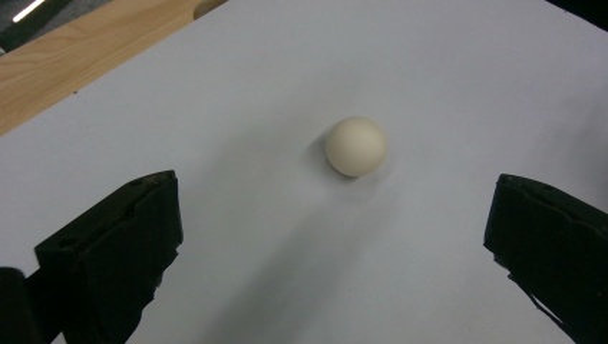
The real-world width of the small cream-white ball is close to 39mm.
